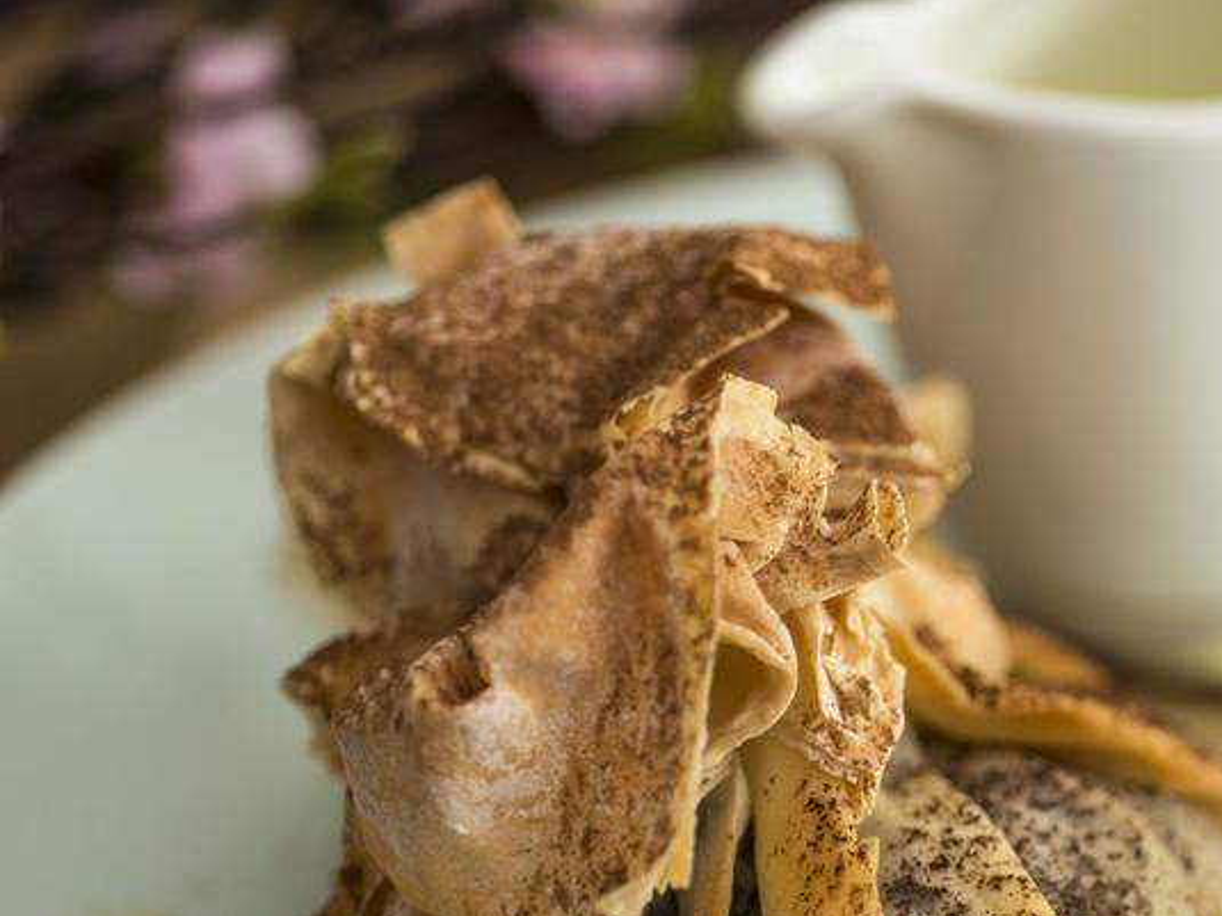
Longest side of the blurred flower located at 218,165 — how long?
Answer:
3.5 cm
